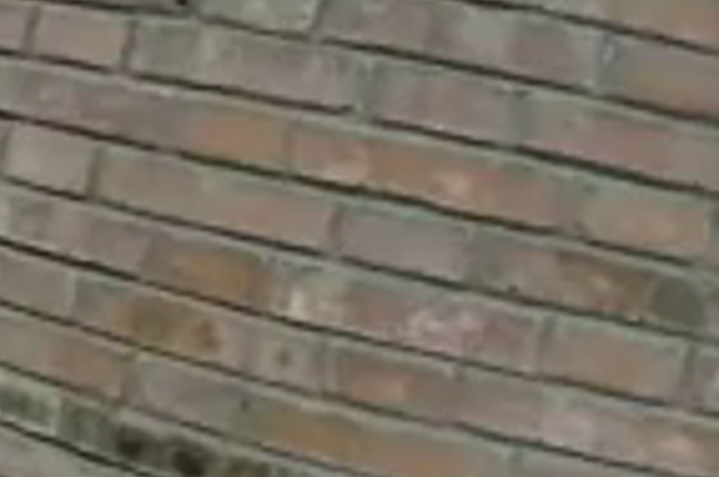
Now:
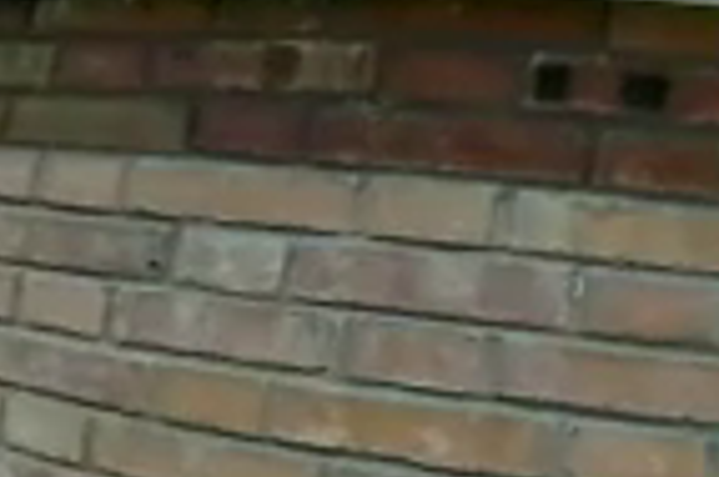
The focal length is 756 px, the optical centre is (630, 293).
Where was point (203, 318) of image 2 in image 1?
[229, 55]
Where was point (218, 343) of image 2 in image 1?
[242, 80]
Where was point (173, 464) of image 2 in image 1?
[184, 196]
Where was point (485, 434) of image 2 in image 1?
[504, 182]
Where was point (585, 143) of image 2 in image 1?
out of view
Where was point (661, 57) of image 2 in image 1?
out of view
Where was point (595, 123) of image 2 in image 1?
out of view
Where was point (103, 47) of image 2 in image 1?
out of view
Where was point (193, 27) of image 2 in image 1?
out of view
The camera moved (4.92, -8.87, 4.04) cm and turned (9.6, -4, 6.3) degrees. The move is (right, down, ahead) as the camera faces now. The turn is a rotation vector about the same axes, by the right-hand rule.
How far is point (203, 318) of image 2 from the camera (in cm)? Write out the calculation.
Match in image 1: (229, 55)
Lens distortion: too large to triangulate
Depth ≈ 60.1 cm
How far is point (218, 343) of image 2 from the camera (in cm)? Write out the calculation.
Match in image 1: (242, 80)
Lens distortion: too large to triangulate
Depth ≈ 59.8 cm
